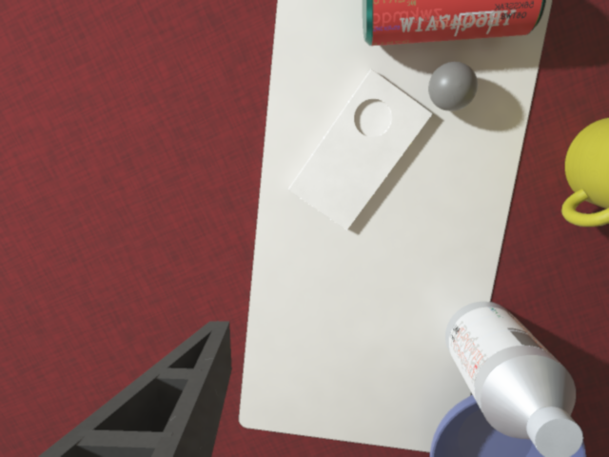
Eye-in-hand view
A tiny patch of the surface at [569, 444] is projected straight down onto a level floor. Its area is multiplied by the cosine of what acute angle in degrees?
0 degrees
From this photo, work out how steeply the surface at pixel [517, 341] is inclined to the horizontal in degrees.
90 degrees
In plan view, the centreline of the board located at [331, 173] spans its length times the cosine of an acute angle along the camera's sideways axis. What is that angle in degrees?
55 degrees
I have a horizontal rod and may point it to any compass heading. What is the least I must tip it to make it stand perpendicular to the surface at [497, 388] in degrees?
35 degrees
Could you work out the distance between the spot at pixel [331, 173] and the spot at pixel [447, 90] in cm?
11.9 centimetres
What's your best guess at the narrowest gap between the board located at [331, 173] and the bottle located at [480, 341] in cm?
13.5 centimetres
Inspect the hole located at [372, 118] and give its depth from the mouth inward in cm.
0.4 centimetres
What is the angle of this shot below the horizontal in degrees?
78 degrees
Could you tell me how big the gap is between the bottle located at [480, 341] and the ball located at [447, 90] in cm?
18.2 centimetres
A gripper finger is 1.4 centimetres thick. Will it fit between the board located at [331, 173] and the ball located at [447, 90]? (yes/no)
no
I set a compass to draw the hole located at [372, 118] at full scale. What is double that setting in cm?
3.3 centimetres
